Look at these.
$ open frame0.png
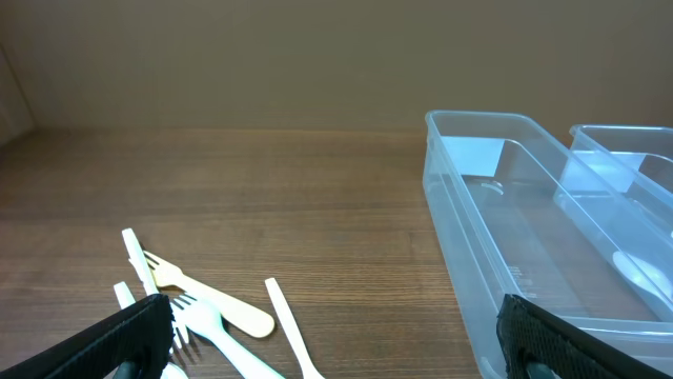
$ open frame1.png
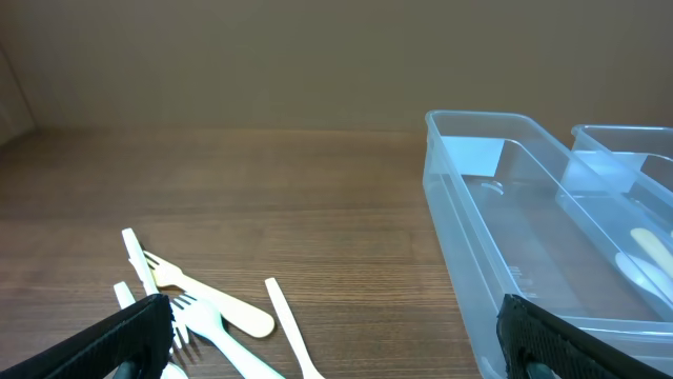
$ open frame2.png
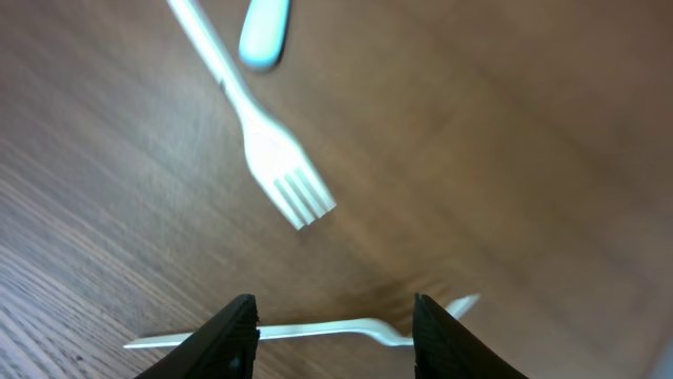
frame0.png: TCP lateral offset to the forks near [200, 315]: left by 4.2 in
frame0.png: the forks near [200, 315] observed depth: 10.6 in
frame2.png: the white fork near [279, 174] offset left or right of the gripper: left by 1.1 in
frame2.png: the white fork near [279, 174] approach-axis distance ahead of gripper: 3.5 in
